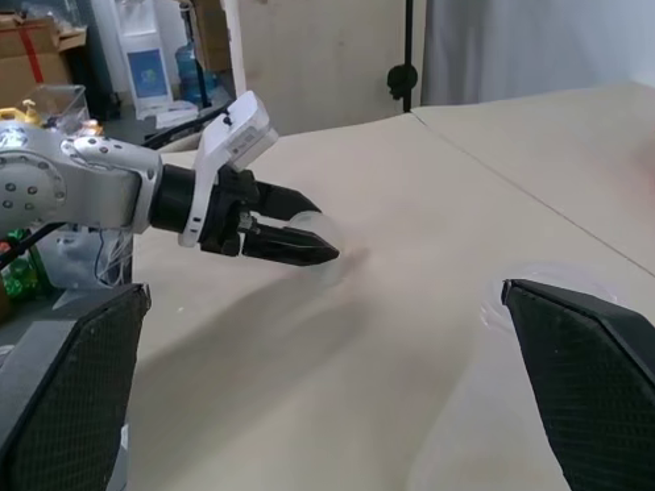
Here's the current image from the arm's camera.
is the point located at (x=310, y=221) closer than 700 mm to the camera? yes
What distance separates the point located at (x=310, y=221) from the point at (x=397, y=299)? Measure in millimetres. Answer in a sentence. The segment joining the point located at (x=310, y=221) and the point at (x=397, y=299) has a length of 105 mm.
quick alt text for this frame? A robot arm with a black gripper reaches over a pale tabletop, seen between the dark fingers of another gripper.
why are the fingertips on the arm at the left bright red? They aren't red, the fingertips on that arm are black.
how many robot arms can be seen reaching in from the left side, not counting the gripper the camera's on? There is one robot arm reaching in from the left.
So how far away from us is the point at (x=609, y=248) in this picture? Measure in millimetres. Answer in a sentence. The camera is separated from the point at (x=609, y=248) by 465 mm.
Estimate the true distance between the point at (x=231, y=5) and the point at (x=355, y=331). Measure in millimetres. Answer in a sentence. The Euclidean distance from the point at (x=231, y=5) to the point at (x=355, y=331) measures 805 mm.
